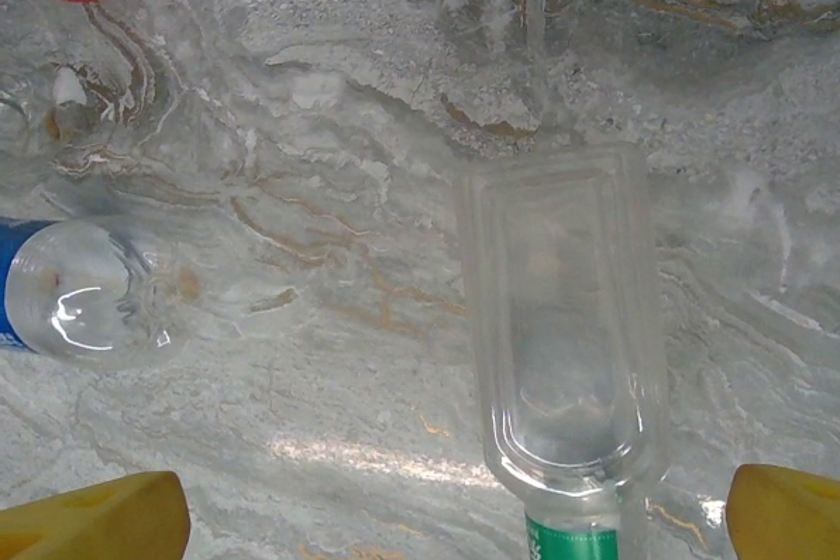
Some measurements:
What direction should the gripper shift laterally to get farther from the green label?

left

To bring the green label over to the blue-labelled bottle, does the robot need to move it down or up in the image?

up

in the image, relative to the blue-labelled bottle, is the green label left or right?

right

